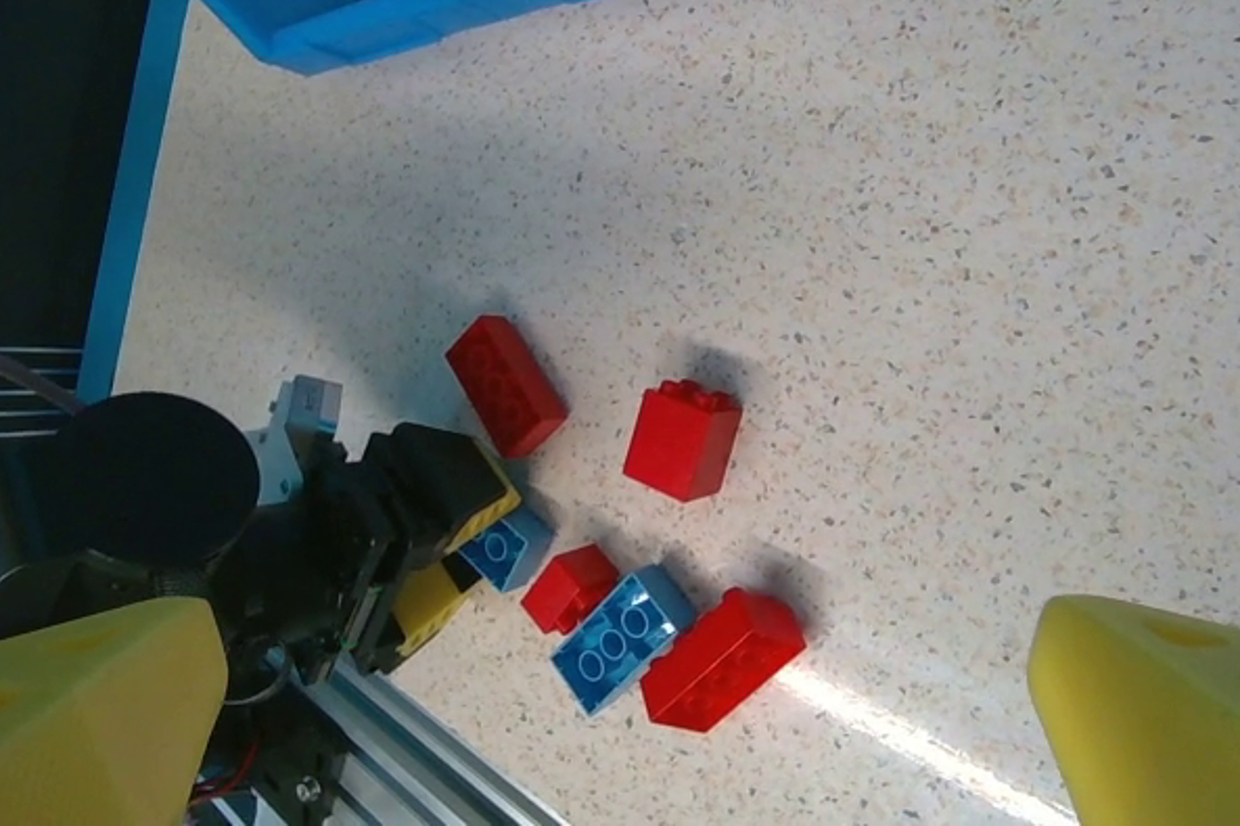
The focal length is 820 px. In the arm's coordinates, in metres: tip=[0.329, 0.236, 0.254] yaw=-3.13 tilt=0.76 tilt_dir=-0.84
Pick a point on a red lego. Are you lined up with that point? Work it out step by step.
Red lego: at (741, 643)
Where the gripper would land if it went straight down: (978, 473)
Error right in the image ≈ -0.082 m
Error up in the image ≈ -0.063 m
Image right, in the arm's axes = (cos(yaw), sin(yaw)) = (cos(-3.13), sin(-3.13)) = (-1.000, -0.012)
Image up, in the arm's axes = (-sin(yaw), cos(yaw)) = (0.012, -1.000)
Move = error right × image right + error up × image up = -0.082 × (-1.000, -0.012) + (-0.063) × (0.012, -1.000) = (0.081, 0.064) m
Target = tip + move = (0.329, 0.236) + (0.081, 0.064) = (0.410, 0.300) m
Length of the move = √(0.081² + 0.064²) = 0.103 m
Lined up (within 0.02 m)? 0.103 ≥ 0.02, so no
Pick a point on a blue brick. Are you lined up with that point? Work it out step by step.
Blue brick: at (643, 615)
Where the gripper would land if it went straight down: (978, 473)
Error right in the image ≈ -0.134 m
Error up in the image ≈ -0.062 m
Image right, in the arm's axes = (cos(yaw), sin(yaw)) = (cos(-3.13), sin(-3.13)) = (-1.000, -0.012)
Image up, in the arm's axes = (-sin(yaw), cos(yaw)) = (0.012, -1.000)
Move = error right × image right + error up × image up = -0.134 × (-1.000, -0.012) + (-0.062) × (0.012, -1.000) = (0.133, 0.064) m
Target = tip + move = (0.329, 0.236) + (0.133, 0.064) = (0.462, 0.300) m
Length of the move = √(0.133² + 0.064²) = 0.148 m
Lined up (within 0.02 m)? 0.148 ≥ 0.02, so no
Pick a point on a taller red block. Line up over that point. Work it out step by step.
Taller red block: at (684, 433)
Where the gripper would land if it went straight down: (978, 473)
Error right in the image ≈ -0.104 m
Error up in the image ≈ 0.015 m
Image right, in the arm's axes = (cos(yaw), sin(yaw)) = (cos(-3.13), sin(-3.13)) = (-1.000, -0.012)
Image up, in the arm's axes = (-sin(yaw), cos(yaw)) = (0.012, -1.000)
Move = error right × image right + error up × image up = -0.104 × (-1.000, -0.012) + 0.015 × (0.012, -1.000) = (0.104, -0.014) m
Target = tip + move = (0.329, 0.236) + (0.104, -0.014) = (0.433, 0.222) m
Length of the move = √(0.104² + (-0.014)²) = 0.105 m
Lined up before the move (within 0.02 m)? 0.105 ≥ 0.02, so no
